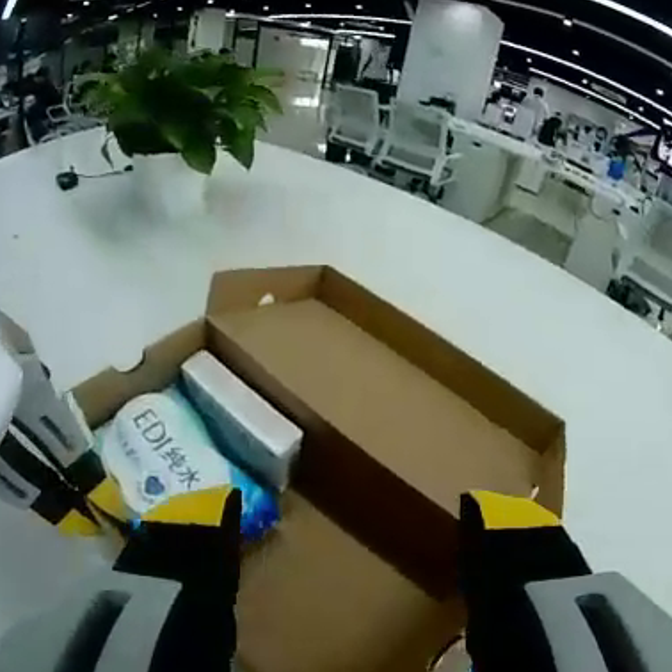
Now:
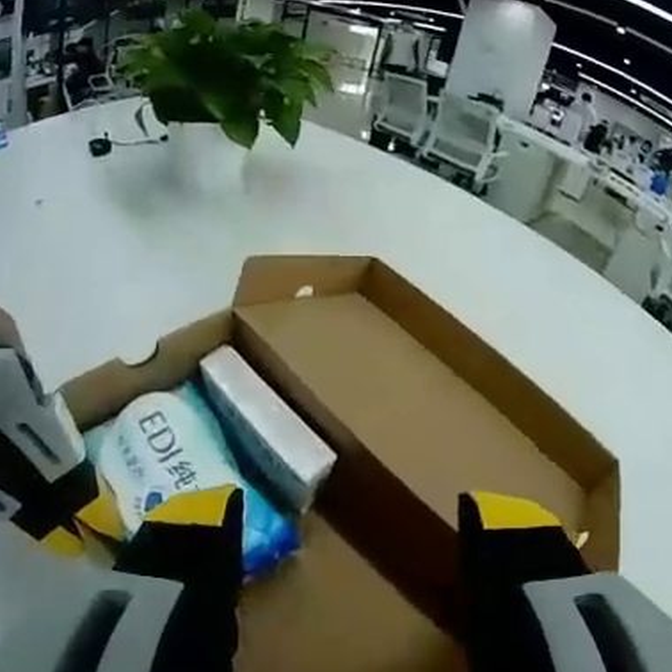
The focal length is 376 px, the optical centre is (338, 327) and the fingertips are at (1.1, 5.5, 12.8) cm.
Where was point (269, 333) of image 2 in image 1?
[239, 337]
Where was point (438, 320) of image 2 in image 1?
[388, 317]
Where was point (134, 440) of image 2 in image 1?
[130, 434]
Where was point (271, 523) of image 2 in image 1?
[252, 493]
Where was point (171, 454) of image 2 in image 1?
[163, 443]
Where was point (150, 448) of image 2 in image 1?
[145, 440]
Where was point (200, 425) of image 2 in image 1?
[185, 418]
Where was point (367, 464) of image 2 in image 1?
[338, 443]
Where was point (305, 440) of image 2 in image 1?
[280, 426]
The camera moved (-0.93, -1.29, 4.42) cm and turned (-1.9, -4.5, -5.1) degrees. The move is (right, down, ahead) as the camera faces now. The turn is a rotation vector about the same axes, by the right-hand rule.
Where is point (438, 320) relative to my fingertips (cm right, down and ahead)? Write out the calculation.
In image 1: (388, 317)
Lens distortion: too large to triangulate
Depth: about 32.6 cm
Right of the camera: about 8.9 cm
Down from the camera: about -0.6 cm
From the fingertips = (right, down, depth) - fingertips = (8.9, -0.6, 32.6) - (1.1, 5.5, 12.8) = (7.8, -6.1, 19.8) cm
Would the fingertips close on that exact spot? no
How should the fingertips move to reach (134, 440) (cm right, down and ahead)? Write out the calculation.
In image 1: (130, 434)
Lens distortion: large, but it mostly cancels out here
Corrected for the turn = (130, 434) rotated by (1.9, 4.5, 5.1) degrees = (161, 400)
Disparity in y = 400 - 440 = -40 px
Pixels from centre = 400 - 327 = 73 px
Depth = (focal length * move down - pixels from centre * move ahead) / disparity = (376 * (-1.29) - 73 * 4.42) / (-40) = (-485.04 - 322.66) / (-40) = -807.7 / (-40) = 20.2 cm
Right of the camera: about -12.7 cm
Down from the camera: about 7.0 cm
From the fingertips = (right, down, depth) - fingertips = (-12.7, 7.0, 20.2) - (1.1, 5.5, 12.8) = (-13.8, 1.5, 7.4) cm
Would the fingertips close on that exact spot? no
